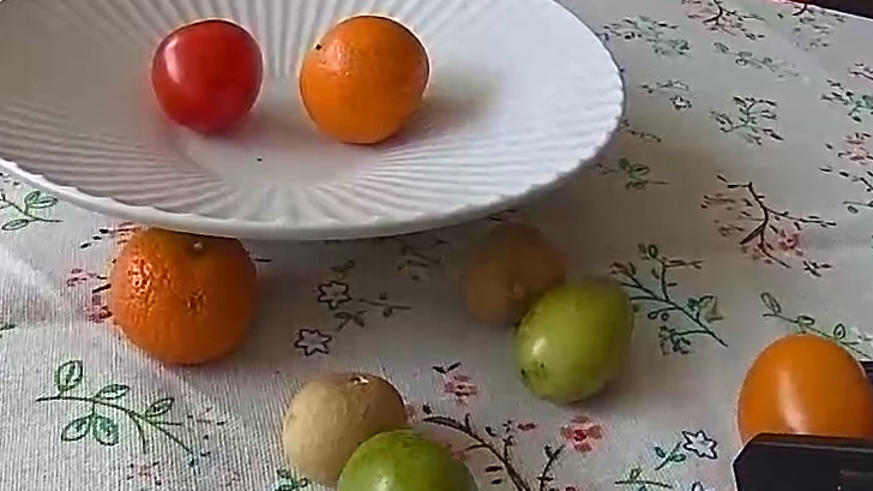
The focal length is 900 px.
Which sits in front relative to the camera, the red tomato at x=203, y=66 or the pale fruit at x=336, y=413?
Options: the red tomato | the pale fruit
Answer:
the pale fruit
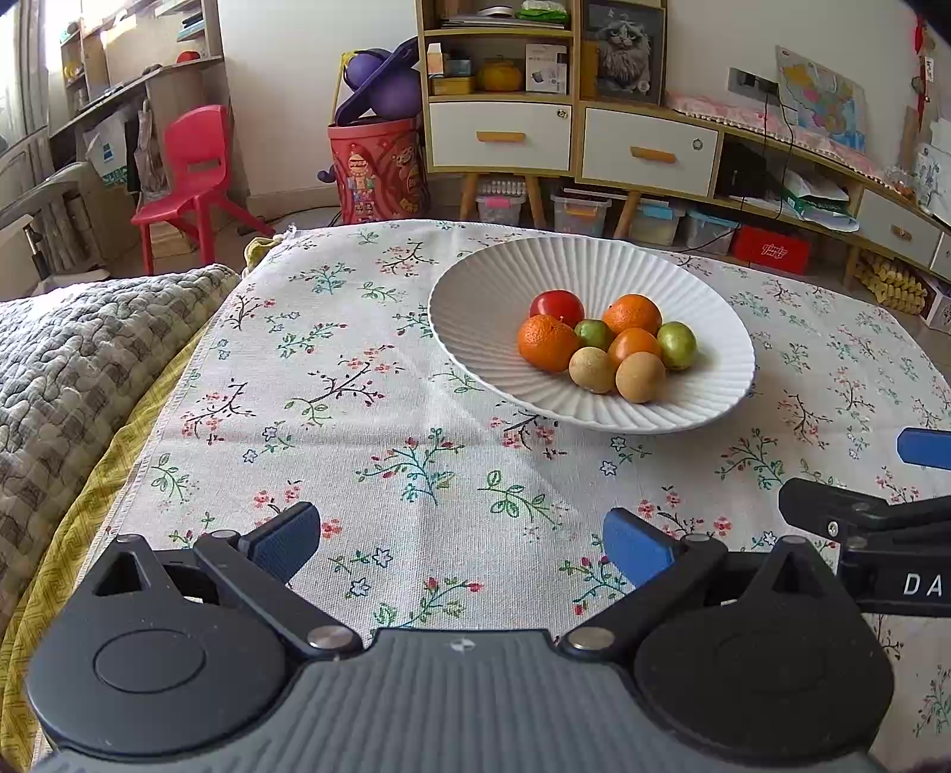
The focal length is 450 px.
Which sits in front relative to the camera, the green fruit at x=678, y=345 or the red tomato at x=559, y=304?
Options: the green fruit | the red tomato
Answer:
the green fruit
